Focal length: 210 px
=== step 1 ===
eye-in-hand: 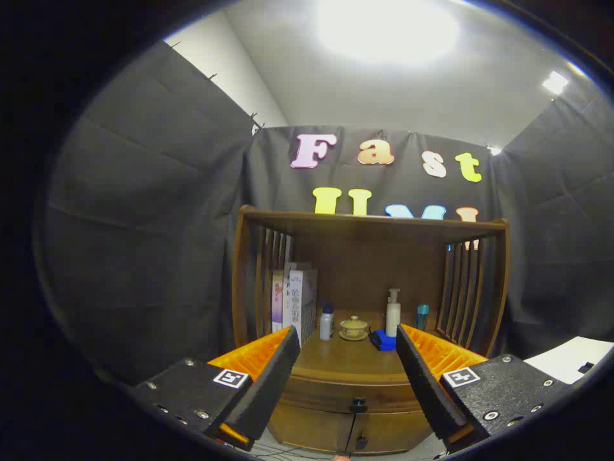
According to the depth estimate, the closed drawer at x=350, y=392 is 0.286 m from the camera.
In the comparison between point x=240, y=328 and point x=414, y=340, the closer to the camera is point x=414, y=340.
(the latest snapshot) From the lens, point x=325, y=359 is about 0.417 m away.
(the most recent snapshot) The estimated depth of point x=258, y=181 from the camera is 1.213 m.
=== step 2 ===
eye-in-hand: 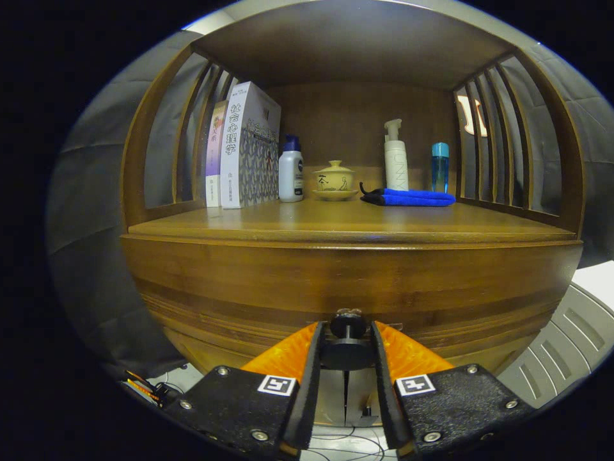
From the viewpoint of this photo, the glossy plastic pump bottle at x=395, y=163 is 0.354 m away.
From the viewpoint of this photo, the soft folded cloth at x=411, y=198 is 0.285 m away.
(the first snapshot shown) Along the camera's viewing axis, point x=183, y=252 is 0.856 m out.
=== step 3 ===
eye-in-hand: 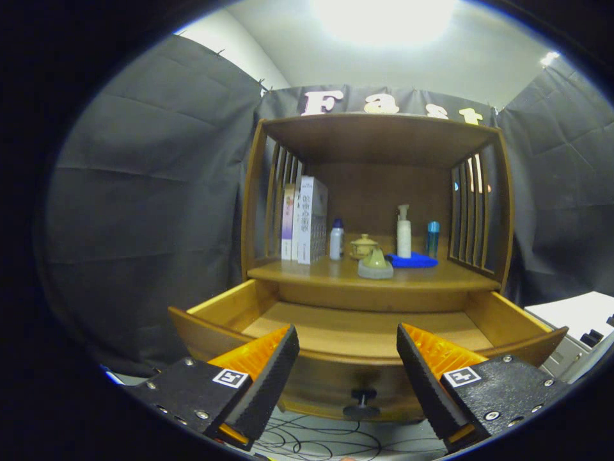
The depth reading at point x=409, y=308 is 0.427 m.
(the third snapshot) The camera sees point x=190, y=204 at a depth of 0.880 m.
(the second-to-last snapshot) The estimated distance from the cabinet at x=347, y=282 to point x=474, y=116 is 0.469 m.
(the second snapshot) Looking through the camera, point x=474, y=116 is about 0.267 m away.
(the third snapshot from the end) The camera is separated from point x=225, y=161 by 1.153 m.
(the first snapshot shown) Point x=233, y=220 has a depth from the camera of 1.132 m.
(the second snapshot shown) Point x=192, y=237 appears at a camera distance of 0.158 m.
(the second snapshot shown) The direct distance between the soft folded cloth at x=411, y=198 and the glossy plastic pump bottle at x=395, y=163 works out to 0.115 m.
